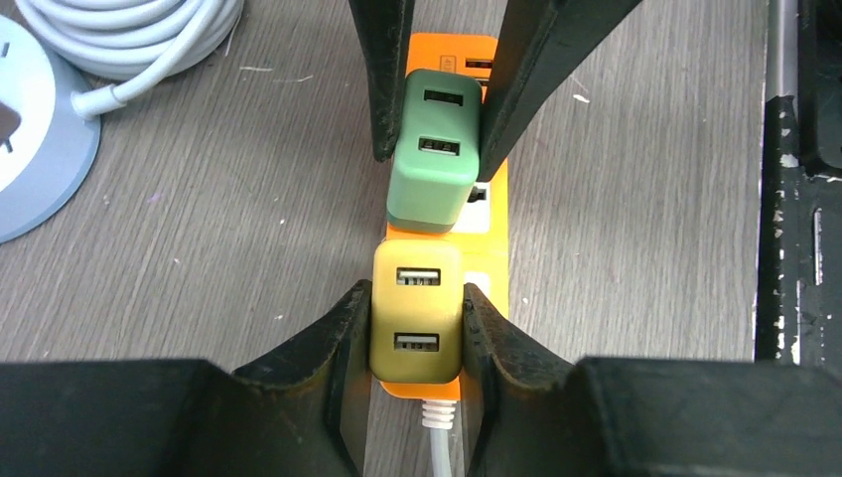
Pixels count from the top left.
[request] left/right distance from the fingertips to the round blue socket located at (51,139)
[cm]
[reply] 15.7 cm to the left
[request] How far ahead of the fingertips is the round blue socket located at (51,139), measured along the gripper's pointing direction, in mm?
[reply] 69 mm
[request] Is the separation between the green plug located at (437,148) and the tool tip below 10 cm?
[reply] yep
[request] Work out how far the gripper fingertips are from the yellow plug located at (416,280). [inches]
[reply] 1.2 in
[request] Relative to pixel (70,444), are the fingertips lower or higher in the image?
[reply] higher
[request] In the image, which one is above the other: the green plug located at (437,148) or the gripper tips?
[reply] the green plug located at (437,148)
